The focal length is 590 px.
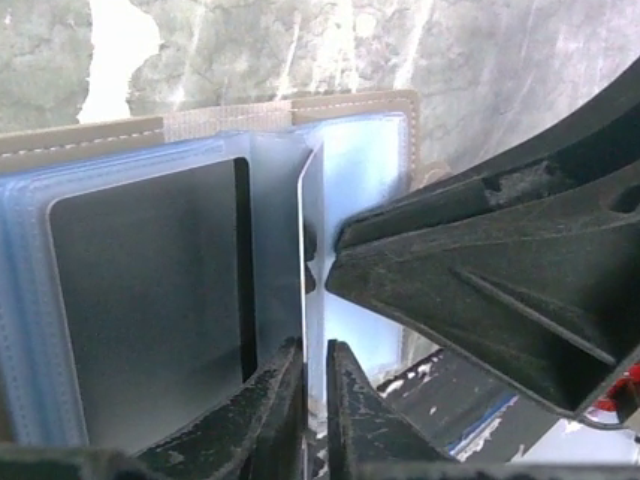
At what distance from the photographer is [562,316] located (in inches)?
5.99

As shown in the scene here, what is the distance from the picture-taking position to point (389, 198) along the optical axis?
187 millimetres

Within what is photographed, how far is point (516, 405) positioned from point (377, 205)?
8.40 inches

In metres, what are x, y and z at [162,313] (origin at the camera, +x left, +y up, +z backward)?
(0.038, -0.018, -0.141)

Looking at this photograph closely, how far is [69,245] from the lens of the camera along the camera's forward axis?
0.119 metres

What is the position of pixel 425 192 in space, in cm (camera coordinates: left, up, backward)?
(-3.2, 1.4, -17.5)

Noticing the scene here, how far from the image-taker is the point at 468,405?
300mm

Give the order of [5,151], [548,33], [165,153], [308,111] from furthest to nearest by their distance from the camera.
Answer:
[548,33] > [308,111] > [165,153] > [5,151]

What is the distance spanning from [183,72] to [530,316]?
10.6 centimetres

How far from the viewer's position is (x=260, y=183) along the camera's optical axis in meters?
0.152

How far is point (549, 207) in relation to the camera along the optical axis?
14.0cm

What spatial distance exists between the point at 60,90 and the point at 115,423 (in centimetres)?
7.6

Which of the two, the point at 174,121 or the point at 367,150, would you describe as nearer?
the point at 174,121

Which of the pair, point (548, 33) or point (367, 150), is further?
point (548, 33)

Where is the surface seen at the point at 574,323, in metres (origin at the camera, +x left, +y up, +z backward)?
(-0.068, -0.022, -0.151)

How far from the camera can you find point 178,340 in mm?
147

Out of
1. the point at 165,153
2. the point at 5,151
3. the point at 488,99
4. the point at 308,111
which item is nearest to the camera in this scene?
the point at 5,151

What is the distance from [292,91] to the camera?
0.166 m

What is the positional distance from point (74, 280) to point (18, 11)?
0.052 meters

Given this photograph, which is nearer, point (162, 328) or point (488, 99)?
point (162, 328)

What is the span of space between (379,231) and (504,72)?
0.378 ft

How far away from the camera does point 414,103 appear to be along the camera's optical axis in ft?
0.681

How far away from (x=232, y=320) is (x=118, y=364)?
3.5 cm
